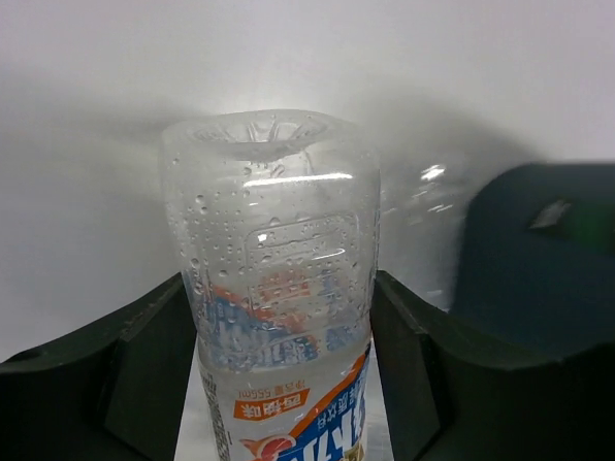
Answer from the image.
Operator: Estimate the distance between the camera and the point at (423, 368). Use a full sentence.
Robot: The point at (423, 368) appears at a camera distance of 3.2 in.
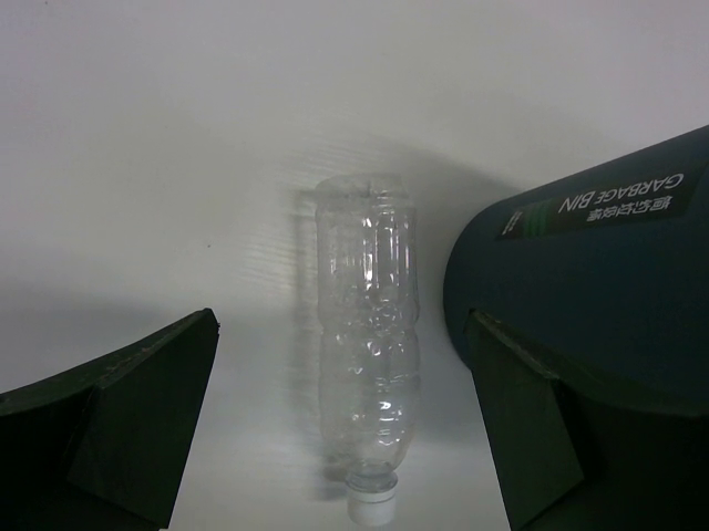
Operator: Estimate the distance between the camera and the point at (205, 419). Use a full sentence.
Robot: The point at (205, 419) appears at a camera distance of 10.5 in.
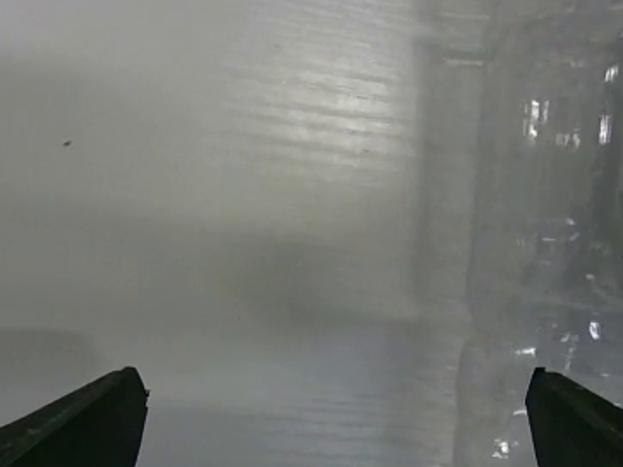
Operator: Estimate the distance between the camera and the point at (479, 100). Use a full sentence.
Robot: The point at (479, 100) appears at a camera distance of 7.2 in.
